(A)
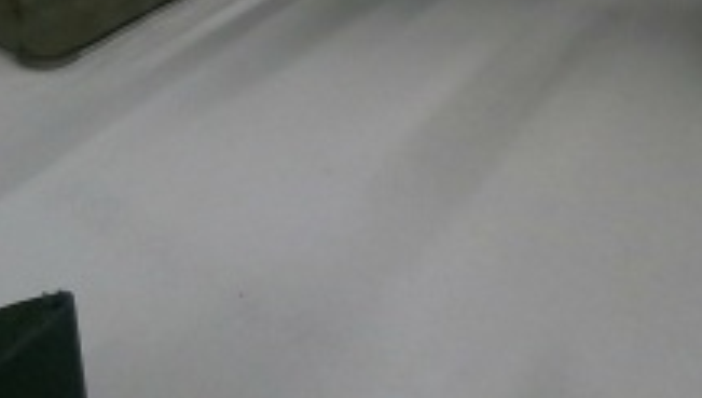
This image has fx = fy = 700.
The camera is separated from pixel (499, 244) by 193 millimetres.
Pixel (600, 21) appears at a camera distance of 297 millimetres.
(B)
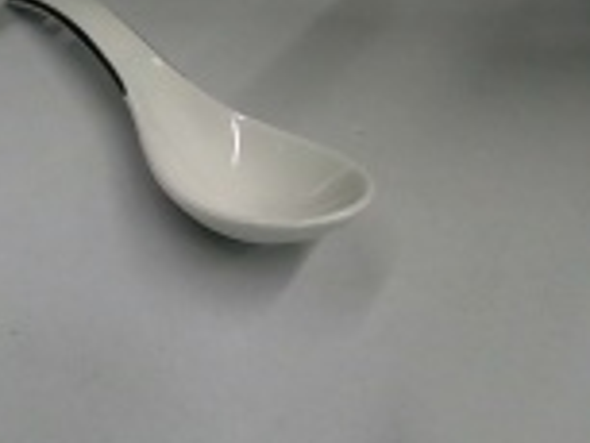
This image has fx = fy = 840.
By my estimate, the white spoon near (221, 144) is 206 millimetres from the camera.
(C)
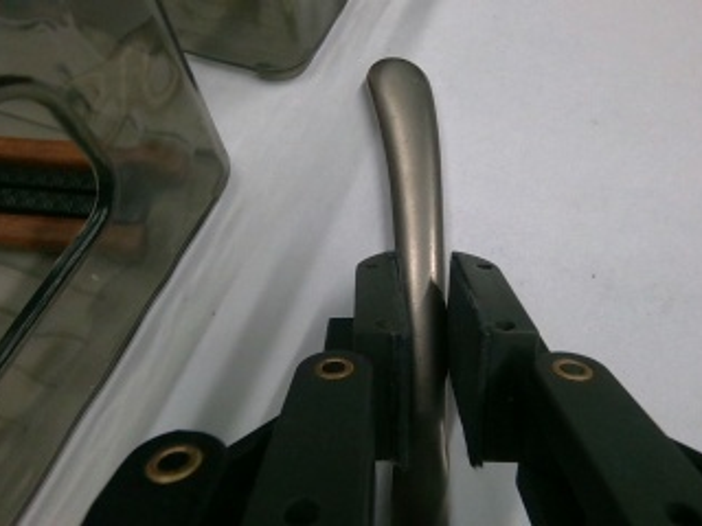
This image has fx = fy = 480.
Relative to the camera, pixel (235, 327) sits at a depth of 116 millimetres.
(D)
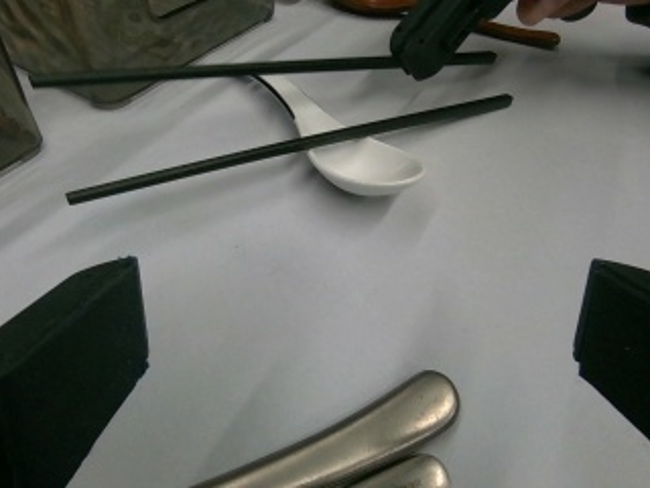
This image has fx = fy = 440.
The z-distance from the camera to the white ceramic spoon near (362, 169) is 196 millimetres.
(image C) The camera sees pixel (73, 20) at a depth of 75 millimetres.
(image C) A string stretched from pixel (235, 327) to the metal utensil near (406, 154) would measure 60 millimetres.
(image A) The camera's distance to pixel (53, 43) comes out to 219 millimetres.
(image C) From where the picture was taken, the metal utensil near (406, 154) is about 118 millimetres away.
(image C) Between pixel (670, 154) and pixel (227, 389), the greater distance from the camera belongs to pixel (670, 154).
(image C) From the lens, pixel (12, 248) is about 127 millimetres away.
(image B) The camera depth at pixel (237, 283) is 187 millimetres.
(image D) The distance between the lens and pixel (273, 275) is 164 millimetres.
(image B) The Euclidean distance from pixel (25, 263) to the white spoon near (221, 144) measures 57 millimetres.
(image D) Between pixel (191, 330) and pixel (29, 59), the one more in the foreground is pixel (191, 330).
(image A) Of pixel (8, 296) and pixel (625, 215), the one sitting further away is pixel (625, 215).
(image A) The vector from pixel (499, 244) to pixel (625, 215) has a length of 45 millimetres.
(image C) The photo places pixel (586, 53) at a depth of 151 millimetres.
